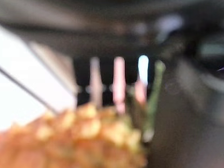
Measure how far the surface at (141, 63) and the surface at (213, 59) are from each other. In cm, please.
6.6 cm
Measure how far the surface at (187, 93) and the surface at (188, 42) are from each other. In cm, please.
2.4 cm
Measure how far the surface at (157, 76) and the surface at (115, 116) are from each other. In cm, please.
4.5 cm
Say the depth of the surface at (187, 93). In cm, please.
6.1 cm
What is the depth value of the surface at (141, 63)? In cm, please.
13.3 cm
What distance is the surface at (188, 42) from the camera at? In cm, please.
7.1 cm
